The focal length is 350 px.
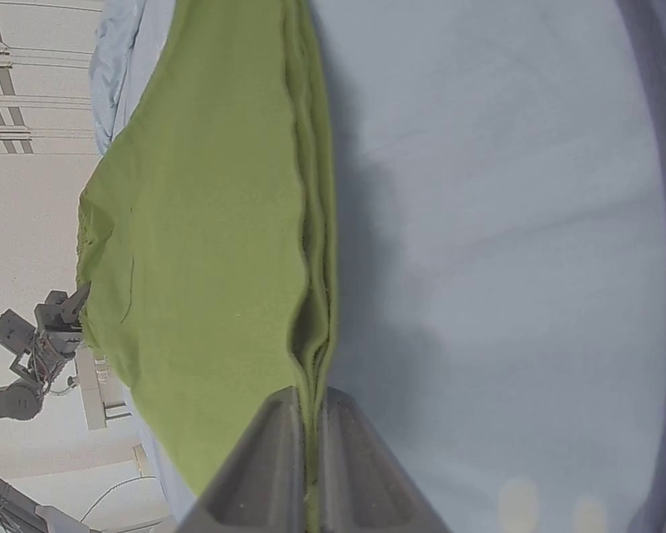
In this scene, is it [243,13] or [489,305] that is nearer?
[489,305]

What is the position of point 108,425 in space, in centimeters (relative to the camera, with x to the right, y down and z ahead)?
(-213.8, 162.7, 292.0)

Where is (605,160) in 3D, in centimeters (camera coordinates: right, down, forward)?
(4.6, -1.6, 4.9)

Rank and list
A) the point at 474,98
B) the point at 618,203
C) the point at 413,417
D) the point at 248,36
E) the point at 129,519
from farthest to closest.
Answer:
the point at 129,519 → the point at 248,36 → the point at 413,417 → the point at 474,98 → the point at 618,203

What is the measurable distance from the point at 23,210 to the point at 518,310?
10.519 feet

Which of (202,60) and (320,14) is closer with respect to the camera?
(320,14)

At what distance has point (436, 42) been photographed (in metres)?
0.072

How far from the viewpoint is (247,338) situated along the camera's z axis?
12.7 centimetres

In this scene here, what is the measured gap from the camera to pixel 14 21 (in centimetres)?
78.2

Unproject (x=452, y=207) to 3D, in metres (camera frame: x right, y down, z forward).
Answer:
(0.027, -0.013, 0.078)

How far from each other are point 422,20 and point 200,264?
0.134 meters

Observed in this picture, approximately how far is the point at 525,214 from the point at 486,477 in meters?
0.061

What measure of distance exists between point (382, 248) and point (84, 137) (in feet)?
8.221

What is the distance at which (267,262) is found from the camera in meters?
0.114

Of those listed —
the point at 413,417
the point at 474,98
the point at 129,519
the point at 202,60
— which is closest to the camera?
the point at 474,98

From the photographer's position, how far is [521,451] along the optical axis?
0.223 feet

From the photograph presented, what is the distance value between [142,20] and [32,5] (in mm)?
945

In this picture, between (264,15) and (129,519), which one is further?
(129,519)

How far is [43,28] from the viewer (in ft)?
2.895

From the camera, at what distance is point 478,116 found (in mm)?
68

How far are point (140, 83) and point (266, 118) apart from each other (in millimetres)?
474

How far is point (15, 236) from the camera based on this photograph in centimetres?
210.1

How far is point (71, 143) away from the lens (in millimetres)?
1863
